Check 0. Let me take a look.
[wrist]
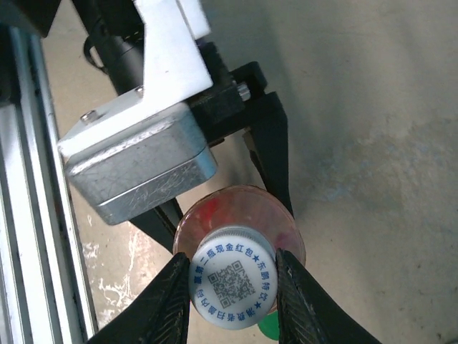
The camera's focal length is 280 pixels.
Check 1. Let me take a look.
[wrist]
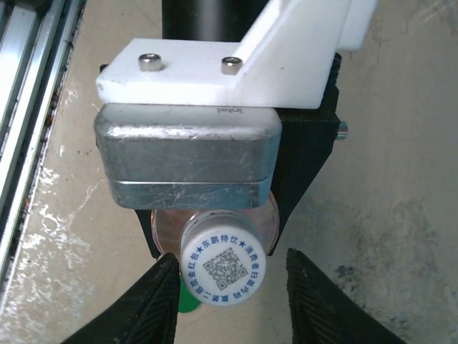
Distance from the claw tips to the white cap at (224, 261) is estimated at 0.006 m.
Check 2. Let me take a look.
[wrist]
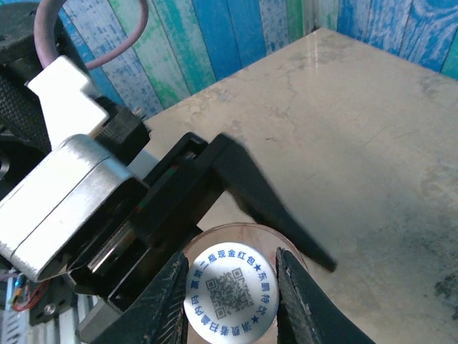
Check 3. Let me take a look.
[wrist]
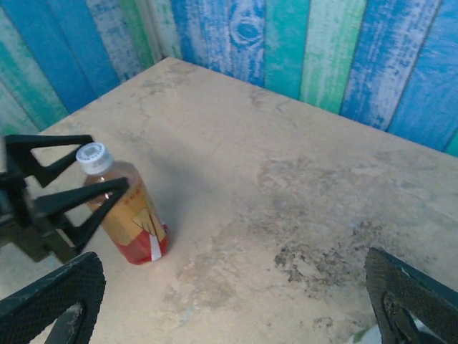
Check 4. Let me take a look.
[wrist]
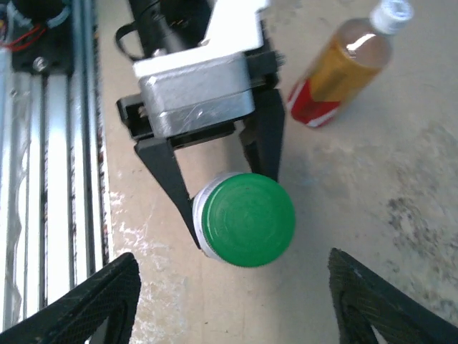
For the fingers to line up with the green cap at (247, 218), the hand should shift 0.006 m right.
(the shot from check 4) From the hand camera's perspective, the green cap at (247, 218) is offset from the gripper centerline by 0.003 m up.
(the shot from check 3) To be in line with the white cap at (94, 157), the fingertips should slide 0.135 m left.
